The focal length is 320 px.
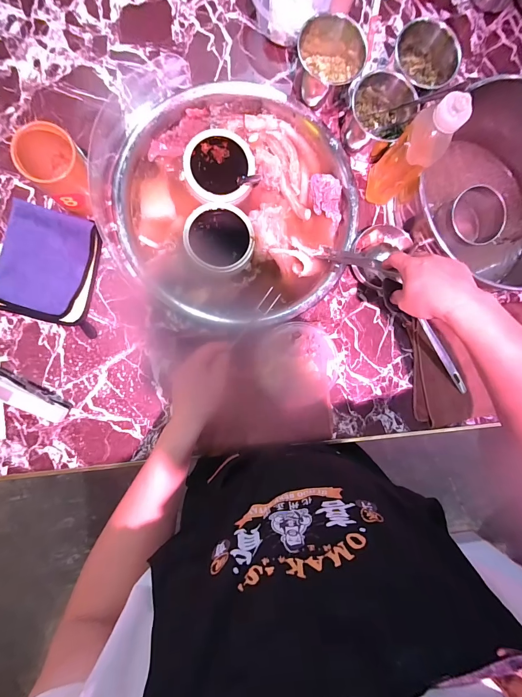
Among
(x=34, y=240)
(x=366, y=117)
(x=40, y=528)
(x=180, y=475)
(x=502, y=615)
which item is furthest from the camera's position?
(x=40, y=528)

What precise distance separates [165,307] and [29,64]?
0.49m

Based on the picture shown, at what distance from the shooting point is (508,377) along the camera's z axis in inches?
13.34

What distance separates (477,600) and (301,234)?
22.95 inches

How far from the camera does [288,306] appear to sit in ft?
1.95

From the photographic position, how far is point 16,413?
546 mm

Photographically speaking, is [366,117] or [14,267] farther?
[366,117]

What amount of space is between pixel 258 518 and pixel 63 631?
21.9cm

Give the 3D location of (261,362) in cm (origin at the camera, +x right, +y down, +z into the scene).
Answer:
(0.0, 2.6, 57.4)

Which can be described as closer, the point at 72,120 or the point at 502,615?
the point at 502,615

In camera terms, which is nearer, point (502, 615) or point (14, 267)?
point (502, 615)

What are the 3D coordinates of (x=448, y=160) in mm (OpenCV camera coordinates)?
(400, -402, 674)

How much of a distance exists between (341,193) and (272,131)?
17.4 centimetres

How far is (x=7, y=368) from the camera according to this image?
0.54 metres

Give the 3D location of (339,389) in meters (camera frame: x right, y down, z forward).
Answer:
(0.151, 0.079, 0.609)

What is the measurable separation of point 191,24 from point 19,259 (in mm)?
530

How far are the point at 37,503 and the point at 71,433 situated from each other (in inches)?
43.82

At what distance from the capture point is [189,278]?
1.868 feet

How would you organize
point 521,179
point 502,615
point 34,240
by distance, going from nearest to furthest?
point 502,615
point 34,240
point 521,179

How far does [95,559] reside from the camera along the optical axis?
354 mm

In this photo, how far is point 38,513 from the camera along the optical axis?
134.8cm

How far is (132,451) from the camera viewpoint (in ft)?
1.86

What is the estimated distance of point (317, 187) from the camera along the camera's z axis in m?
0.59
